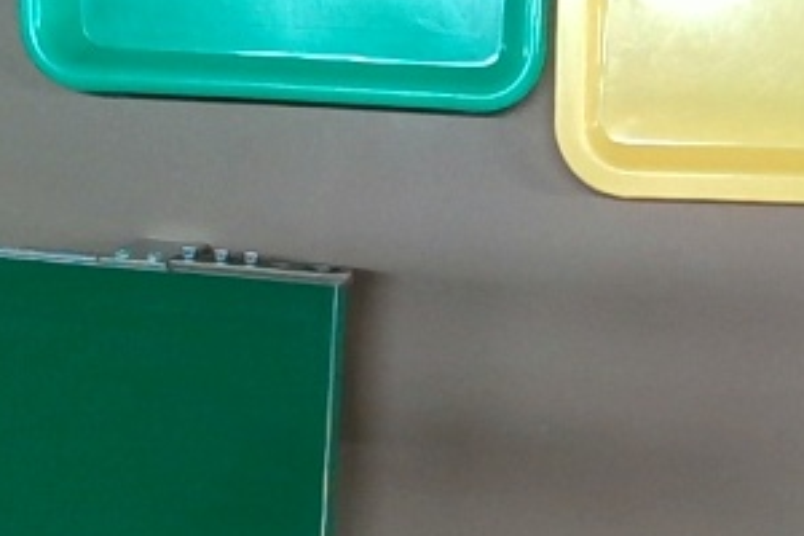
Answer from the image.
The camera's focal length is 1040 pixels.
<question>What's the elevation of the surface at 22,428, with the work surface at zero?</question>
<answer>7.0 cm</answer>
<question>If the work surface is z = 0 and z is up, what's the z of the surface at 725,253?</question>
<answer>0.0 cm</answer>
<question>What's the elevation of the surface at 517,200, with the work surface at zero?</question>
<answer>0.0 cm</answer>
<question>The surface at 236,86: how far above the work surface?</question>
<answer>1.9 cm</answer>
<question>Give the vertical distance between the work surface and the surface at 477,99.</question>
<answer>2.0 cm</answer>
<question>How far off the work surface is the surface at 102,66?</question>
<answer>1.7 cm</answer>
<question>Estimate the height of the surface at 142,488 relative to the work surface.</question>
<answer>6.9 cm</answer>
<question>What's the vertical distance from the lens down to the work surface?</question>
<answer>53.5 cm</answer>
